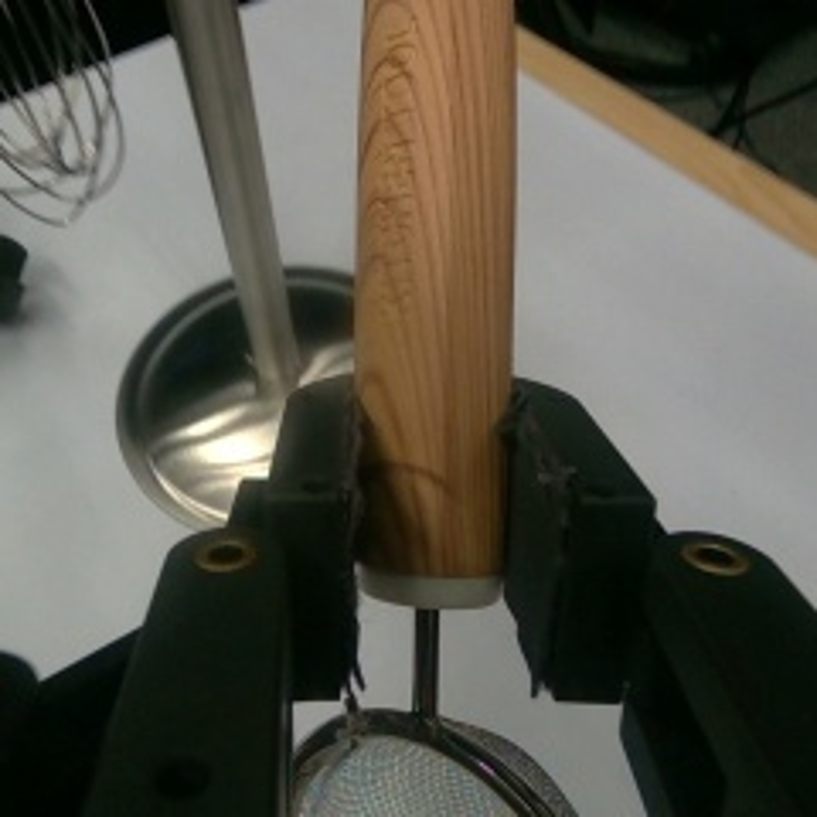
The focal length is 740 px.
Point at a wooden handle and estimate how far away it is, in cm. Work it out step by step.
Position in the image: (437, 103)
Edges: (355, 304), (512, 304)
Size in the image = 512 − 355 = 157 px
Actual size ≈ 2.0 cm
Distance = focal length × actual size ÷ size in the image = 740 × 2.0 ÷ 157 = 9.4 cm
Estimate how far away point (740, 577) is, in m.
0.067
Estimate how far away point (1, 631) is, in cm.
27.6
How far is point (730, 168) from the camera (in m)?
0.424
